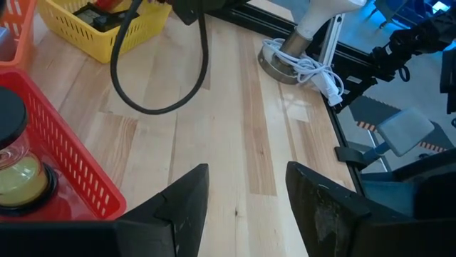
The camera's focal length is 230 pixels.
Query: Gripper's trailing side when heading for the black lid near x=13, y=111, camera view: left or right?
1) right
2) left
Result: 1) right
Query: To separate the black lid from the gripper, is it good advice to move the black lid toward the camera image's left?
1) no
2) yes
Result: 2) yes
